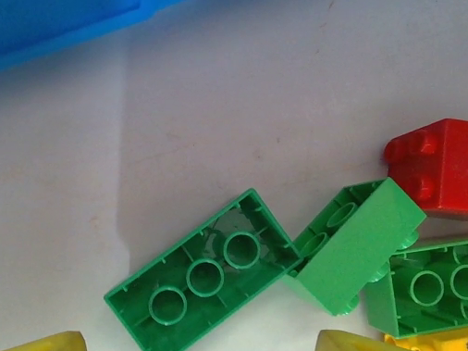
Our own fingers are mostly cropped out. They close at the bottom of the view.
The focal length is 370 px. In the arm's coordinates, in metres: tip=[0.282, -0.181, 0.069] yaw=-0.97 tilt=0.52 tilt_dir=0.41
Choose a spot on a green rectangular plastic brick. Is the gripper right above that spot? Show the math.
Green rectangular plastic brick: pixel (203, 280)
Spot straight below the gripper: (190, 320)
Error right in the image: about 0.005 m
Error up in the image: about 0.013 m
Image right, in the arm's axes = (cos(yaw), sin(yaw)) = (cos(-0.97), sin(-0.97)) = (0.565, -0.825)
Image up, in the arm's axes = (-sin(yaw), cos(yaw)) = (0.825, 0.565)
Move = error right * image right + error up * image up = 0.005 * (0.565, -0.825) + 0.013 * (0.825, 0.565) = (0.014, 0.003) m
Goal = tip + move = (0.282, -0.181) + (0.014, 0.003) = (0.296, -0.178) m
Distance to move = sqrt(0.014^2 + 0.003^2) = 0.014 m
Lined up (within 0.02 m)? 0.014 < 0.02, so yes
